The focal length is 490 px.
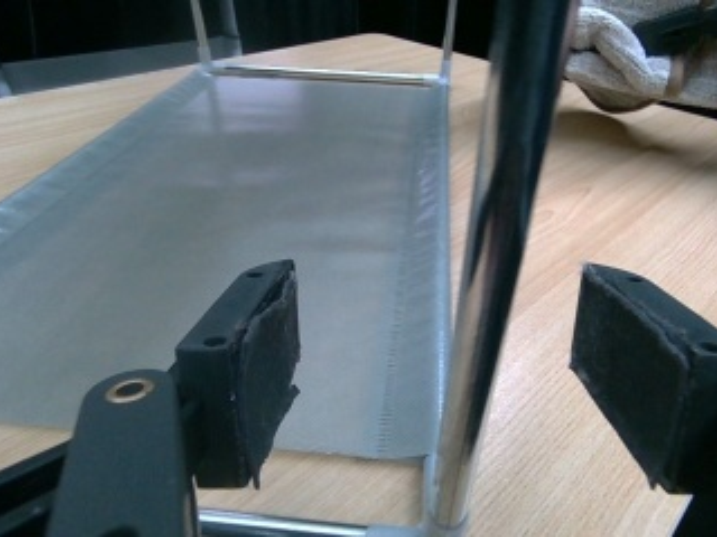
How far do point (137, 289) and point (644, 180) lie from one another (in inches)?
13.49

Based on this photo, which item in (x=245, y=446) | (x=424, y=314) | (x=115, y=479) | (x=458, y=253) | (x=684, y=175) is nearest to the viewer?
(x=115, y=479)

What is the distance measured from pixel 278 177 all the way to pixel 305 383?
0.612 ft

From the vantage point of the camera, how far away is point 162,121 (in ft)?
1.413

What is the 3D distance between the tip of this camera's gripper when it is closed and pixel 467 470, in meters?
0.056

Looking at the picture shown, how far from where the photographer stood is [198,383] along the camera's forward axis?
71mm

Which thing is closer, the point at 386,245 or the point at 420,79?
the point at 386,245

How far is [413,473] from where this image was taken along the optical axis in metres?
0.168

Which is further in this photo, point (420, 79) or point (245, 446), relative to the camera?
point (420, 79)

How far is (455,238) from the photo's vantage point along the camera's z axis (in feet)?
0.936

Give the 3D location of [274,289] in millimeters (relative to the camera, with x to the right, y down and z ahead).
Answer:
(-15, 4, 91)

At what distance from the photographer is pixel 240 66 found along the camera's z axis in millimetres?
558

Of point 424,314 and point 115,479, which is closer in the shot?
point 115,479

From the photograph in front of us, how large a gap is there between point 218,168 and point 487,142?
0.304m

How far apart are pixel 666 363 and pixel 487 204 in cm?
4.1

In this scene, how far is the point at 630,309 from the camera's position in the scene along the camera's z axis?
78 mm

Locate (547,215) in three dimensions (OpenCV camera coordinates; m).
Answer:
(0.122, -0.034, 0.305)

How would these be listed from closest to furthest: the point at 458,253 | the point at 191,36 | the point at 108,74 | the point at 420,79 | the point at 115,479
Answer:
the point at 115,479, the point at 458,253, the point at 420,79, the point at 108,74, the point at 191,36

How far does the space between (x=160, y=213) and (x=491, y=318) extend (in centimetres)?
25.7

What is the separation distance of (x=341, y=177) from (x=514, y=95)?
27.3 cm

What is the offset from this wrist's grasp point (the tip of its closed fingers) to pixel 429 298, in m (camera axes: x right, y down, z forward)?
(0.018, 0.007, 0.129)

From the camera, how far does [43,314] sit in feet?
0.776

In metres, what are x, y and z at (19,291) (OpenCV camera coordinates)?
(-0.167, 0.012, 0.250)

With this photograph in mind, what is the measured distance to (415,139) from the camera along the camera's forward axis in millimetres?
401

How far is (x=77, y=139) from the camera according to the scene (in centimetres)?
40.3

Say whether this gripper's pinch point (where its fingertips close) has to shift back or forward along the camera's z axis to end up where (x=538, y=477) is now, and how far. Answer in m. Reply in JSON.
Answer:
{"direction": "forward", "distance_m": 0.052}

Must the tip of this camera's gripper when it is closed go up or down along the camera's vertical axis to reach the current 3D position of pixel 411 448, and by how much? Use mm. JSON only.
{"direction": "down", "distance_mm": 58}
